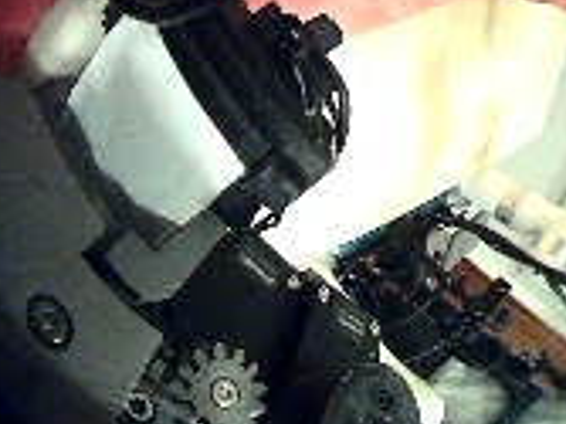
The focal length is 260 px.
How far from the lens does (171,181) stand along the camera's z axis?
0.24m

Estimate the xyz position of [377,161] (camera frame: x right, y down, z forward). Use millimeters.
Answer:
(119, -62, 311)

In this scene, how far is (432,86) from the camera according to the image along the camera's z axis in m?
0.26

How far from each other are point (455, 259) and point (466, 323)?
4.299 ft

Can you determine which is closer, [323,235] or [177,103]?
[177,103]

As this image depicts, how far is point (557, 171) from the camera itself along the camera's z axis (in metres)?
0.77

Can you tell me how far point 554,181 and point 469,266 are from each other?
85.4 centimetres

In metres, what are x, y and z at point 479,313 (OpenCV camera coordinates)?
(0.286, 0.191, 0.338)

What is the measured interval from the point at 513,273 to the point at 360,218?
1685 mm

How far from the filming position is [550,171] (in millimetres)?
808

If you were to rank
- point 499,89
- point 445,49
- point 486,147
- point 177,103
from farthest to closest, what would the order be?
1. point 486,147
2. point 499,89
3. point 445,49
4. point 177,103

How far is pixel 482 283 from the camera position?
55.39 inches

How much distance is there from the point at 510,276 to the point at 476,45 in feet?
5.78

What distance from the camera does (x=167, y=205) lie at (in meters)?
0.26

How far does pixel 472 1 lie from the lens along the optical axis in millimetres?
178

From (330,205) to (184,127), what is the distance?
0.20 m

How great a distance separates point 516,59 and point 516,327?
163.6 cm

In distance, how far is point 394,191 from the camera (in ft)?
1.21

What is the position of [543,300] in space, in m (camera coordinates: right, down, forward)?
(1.504, 0.748, 1.108)

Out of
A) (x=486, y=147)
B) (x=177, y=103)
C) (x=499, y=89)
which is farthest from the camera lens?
(x=486, y=147)

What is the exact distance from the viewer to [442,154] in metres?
0.35

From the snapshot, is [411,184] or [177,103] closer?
[177,103]

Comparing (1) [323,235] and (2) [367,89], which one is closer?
(2) [367,89]
